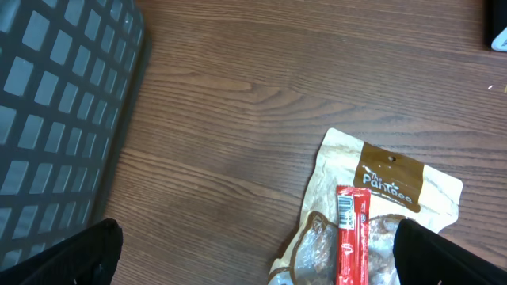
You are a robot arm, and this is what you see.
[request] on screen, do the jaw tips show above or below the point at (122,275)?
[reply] above
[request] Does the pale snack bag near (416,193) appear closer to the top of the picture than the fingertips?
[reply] yes
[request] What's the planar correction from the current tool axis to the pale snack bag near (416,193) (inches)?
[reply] right: 6.7 inches and down: 3.7 inches
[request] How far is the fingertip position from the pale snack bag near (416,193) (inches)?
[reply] 9.6 inches
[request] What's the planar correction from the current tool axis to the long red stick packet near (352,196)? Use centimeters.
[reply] right: 10.2 centimeters and down: 9.3 centimeters
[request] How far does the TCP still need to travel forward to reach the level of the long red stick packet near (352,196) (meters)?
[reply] 0.142 meters
